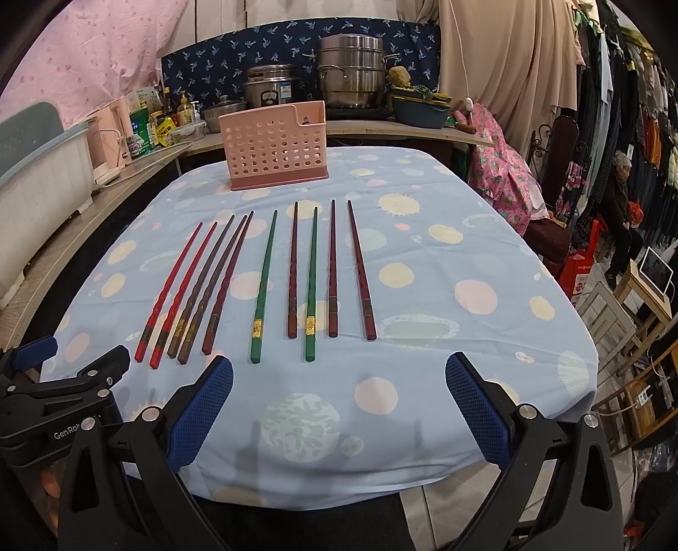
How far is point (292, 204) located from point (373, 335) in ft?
0.848

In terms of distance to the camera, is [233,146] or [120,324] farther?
[233,146]

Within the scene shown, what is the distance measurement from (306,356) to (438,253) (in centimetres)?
18.8

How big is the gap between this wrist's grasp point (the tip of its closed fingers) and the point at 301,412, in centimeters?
6.5

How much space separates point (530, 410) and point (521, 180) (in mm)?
1149

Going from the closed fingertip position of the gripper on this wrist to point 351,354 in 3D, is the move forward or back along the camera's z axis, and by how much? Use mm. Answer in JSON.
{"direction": "forward", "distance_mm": 67}

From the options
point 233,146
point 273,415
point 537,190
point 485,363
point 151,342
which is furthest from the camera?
point 537,190

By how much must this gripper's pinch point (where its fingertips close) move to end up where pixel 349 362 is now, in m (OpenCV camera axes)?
(0.006, 0.021, 0.063)

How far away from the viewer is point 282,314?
228 millimetres

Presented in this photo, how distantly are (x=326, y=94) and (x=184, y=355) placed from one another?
1.030m

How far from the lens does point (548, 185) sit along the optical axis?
3.379 ft

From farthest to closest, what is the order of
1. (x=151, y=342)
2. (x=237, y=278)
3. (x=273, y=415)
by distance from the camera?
(x=237, y=278), (x=151, y=342), (x=273, y=415)

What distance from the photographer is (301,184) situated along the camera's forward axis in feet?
1.410

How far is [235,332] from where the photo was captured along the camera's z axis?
21.3 centimetres

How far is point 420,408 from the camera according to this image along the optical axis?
0.161m

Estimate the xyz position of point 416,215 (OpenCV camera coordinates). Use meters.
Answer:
(0.105, -0.097, 0.347)

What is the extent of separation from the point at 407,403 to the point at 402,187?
1.181 feet

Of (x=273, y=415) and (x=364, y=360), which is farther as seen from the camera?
(x=364, y=360)

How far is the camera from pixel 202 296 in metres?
0.246

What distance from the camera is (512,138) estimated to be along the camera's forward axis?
1.055m

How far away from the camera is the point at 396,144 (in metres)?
0.829

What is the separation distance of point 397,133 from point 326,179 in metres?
0.456

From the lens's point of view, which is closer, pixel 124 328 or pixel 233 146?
pixel 124 328

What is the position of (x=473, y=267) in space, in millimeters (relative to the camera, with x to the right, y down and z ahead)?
(148, -19, 265)

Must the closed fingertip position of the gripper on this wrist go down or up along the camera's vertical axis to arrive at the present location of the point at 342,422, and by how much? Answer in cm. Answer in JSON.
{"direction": "down", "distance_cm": 5.4}

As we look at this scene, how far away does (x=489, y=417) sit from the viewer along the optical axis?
0.070 meters

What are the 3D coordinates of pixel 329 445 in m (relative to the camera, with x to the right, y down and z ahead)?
(-0.007, 0.102, 0.145)
